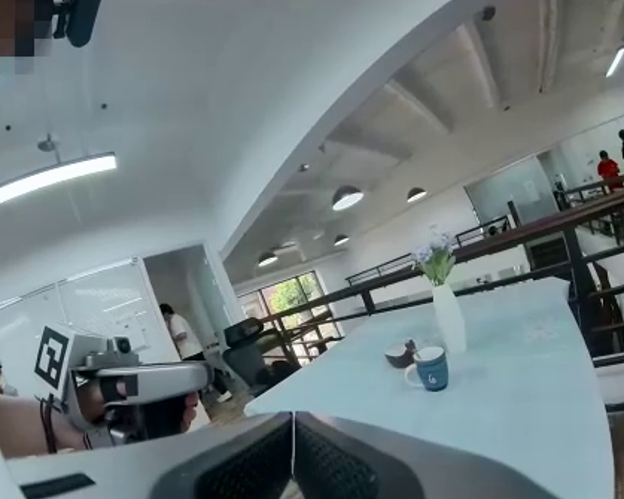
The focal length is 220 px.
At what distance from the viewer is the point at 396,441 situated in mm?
61

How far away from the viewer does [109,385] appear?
5.26 inches

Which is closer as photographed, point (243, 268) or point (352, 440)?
point (352, 440)

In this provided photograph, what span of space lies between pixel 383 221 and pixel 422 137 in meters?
2.33

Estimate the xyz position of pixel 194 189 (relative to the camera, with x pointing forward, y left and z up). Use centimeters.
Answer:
(336.0, 184.8, 101.1)

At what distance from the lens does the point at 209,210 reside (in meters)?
3.35

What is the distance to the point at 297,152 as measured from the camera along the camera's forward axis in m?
1.89

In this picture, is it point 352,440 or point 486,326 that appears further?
point 486,326

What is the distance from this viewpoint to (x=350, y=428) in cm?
7.3

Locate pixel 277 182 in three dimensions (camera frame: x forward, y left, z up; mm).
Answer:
(2224, 330, 669)

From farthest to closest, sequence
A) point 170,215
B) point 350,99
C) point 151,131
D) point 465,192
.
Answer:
1. point 465,192
2. point 170,215
3. point 151,131
4. point 350,99

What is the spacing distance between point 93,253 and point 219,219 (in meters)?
1.78

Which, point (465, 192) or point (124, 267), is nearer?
point (124, 267)

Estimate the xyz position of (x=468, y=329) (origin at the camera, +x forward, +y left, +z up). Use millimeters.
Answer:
(686, -563, -261)

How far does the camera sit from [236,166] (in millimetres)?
2574

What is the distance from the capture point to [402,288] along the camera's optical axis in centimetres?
521.0

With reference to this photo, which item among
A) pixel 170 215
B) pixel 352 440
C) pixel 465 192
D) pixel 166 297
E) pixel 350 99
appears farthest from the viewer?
pixel 465 192

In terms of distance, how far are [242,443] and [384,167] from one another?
628.0 cm

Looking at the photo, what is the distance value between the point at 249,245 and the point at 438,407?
539.1 centimetres

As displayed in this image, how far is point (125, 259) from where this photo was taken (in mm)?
2402

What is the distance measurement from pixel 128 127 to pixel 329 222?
16.362 feet

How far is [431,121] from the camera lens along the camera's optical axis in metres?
4.60

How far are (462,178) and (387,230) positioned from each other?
2.40m
